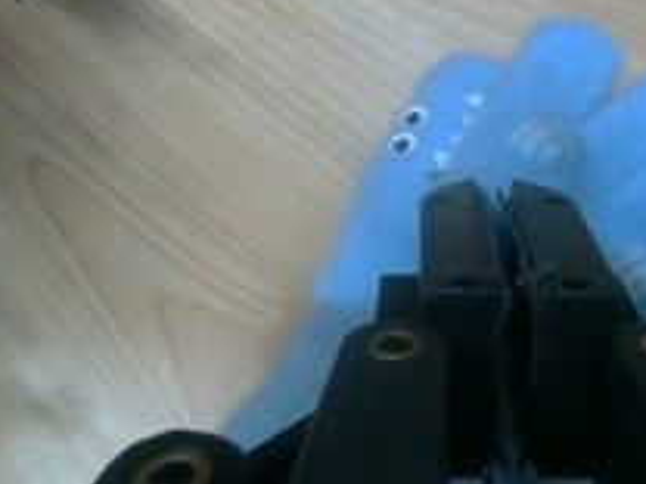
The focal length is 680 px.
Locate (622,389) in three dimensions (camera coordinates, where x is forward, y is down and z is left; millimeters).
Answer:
(65, 15, -30)

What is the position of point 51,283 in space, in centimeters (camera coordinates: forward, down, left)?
(18.0, 1.0, 6.6)

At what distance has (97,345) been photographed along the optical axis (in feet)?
0.56

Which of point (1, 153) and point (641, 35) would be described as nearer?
point (641, 35)

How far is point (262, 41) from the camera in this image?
197 millimetres

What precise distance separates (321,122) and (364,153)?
16mm

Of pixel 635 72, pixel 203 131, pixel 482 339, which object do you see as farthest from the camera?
pixel 203 131

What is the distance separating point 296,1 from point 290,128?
0.146ft

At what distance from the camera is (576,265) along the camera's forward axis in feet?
0.26

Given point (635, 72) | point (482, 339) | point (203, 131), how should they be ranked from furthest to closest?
point (203, 131) → point (635, 72) → point (482, 339)

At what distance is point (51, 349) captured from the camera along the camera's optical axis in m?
0.17

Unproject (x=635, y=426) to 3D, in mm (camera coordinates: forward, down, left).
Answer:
(62, 18, -30)

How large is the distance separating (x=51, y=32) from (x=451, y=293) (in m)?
0.18

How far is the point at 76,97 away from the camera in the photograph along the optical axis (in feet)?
0.66

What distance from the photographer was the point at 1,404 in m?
0.17

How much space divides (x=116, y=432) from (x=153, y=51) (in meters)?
0.11

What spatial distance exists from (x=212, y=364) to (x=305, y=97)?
0.244 ft

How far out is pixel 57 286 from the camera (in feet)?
0.59

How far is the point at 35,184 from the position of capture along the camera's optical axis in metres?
0.19

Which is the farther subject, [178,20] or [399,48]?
[178,20]

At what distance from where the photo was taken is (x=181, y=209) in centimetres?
18.0

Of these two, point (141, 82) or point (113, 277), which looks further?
point (141, 82)

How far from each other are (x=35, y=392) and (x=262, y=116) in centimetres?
8.7
